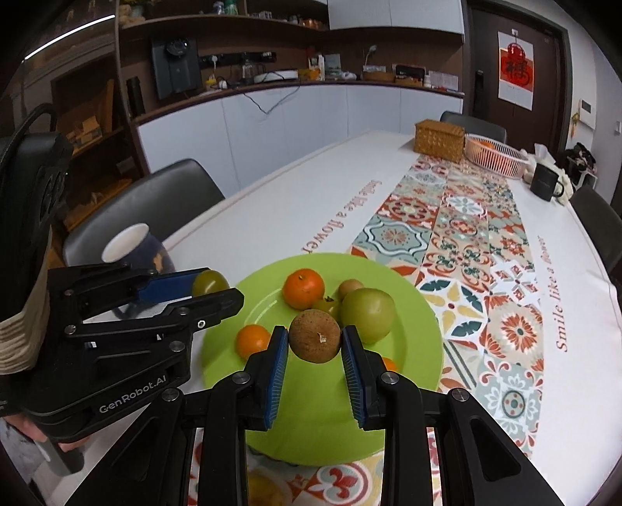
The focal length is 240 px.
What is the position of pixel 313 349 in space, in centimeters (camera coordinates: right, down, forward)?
(-0.1, 3.8, 10.7)

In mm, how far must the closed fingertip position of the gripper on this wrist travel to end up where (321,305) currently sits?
91

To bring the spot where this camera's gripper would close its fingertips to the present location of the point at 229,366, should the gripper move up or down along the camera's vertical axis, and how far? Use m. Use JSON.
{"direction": "down", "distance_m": 0.051}

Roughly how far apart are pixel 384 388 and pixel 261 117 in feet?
4.111

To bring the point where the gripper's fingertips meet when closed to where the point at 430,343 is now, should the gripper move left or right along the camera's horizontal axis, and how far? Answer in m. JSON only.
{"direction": "right", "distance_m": 0.102}

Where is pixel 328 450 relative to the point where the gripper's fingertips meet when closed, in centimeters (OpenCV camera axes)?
(0.9, 9.2, 0.5)

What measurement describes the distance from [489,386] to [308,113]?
5.048 feet

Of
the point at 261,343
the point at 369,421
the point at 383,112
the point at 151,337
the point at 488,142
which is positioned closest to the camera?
the point at 369,421

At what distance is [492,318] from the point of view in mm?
217

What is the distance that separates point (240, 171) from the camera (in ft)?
3.432

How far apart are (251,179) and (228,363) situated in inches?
43.15

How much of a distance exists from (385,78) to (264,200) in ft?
5.669

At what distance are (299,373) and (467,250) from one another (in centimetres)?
28.9

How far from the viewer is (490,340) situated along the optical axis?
0.198 metres

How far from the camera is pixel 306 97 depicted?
3.884 feet

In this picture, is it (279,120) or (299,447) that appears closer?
(299,447)

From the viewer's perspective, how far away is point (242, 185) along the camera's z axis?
1.093m

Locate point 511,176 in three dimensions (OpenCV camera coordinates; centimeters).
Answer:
(63.3, -29.6, 53.6)

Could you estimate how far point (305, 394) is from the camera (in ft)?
0.595

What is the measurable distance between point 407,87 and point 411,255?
5.584 feet

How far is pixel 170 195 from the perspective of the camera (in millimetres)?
417

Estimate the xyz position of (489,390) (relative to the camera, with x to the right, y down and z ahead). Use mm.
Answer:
(165, 116, 160)

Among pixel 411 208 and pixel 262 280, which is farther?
pixel 411 208

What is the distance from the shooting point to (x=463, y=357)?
0.627 feet

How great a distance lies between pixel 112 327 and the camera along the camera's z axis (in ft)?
0.249

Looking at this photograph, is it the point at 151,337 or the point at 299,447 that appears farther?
the point at 299,447

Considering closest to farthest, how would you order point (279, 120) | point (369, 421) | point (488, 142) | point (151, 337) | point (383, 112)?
point (369, 421) → point (151, 337) → point (488, 142) → point (279, 120) → point (383, 112)
